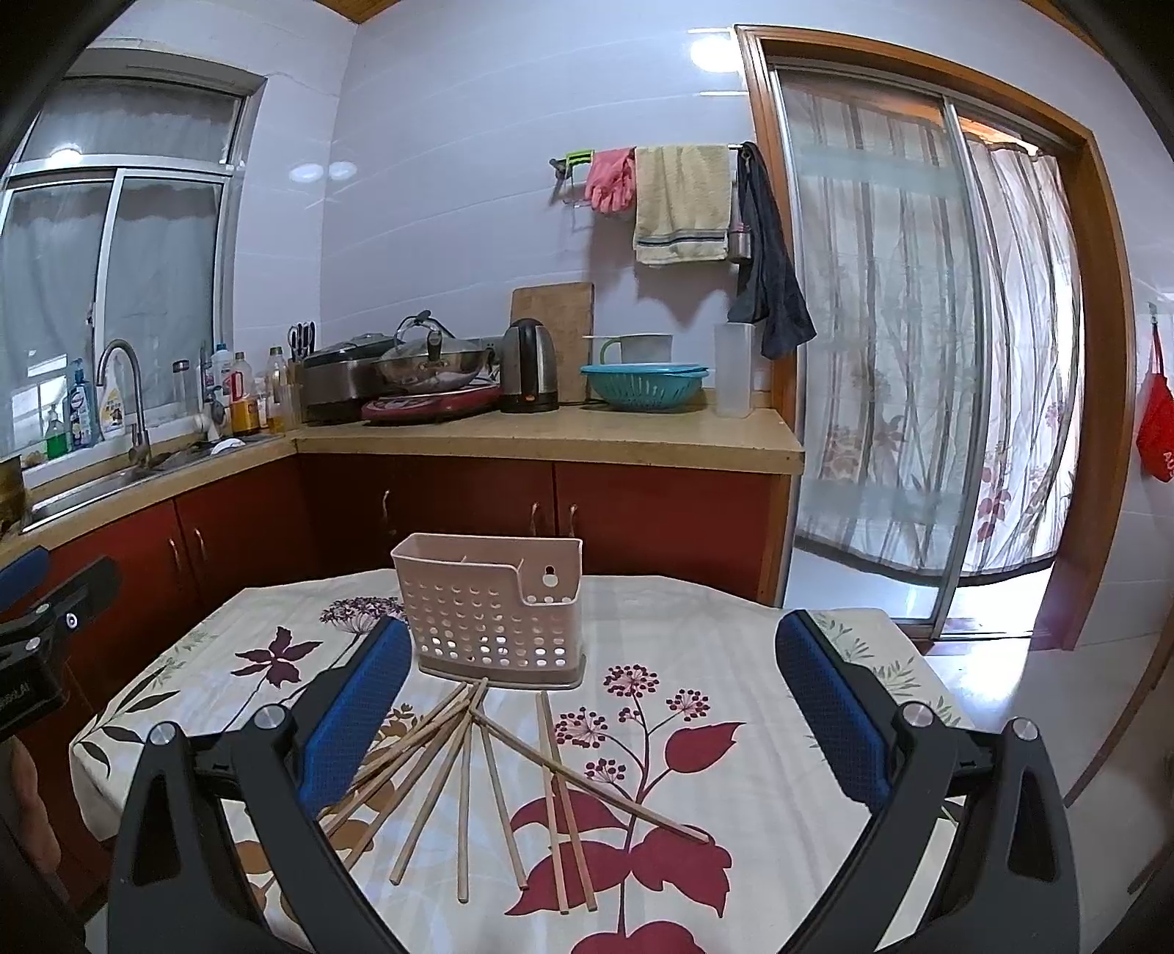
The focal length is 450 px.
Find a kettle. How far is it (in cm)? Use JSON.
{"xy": [527, 349], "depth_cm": 102.0}
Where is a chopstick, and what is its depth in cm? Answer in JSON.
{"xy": [544, 700], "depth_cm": 41.8}
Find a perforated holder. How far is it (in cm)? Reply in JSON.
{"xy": [491, 607], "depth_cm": 41.0}
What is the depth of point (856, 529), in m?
1.336
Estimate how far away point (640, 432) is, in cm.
78.5
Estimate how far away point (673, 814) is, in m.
0.282
